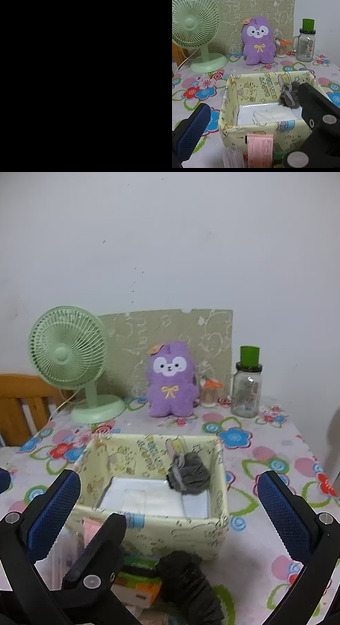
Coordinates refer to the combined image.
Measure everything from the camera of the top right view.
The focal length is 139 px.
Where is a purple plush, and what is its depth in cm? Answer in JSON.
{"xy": [258, 43], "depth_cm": 56.4}
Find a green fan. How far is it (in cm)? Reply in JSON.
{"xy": [193, 29], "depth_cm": 40.2}
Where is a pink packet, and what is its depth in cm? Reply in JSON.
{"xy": [260, 146], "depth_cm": 18.4}
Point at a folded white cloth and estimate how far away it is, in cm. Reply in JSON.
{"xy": [275, 114], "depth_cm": 28.6}
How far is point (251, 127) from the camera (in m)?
0.182
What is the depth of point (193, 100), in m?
0.370
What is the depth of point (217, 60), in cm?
57.5
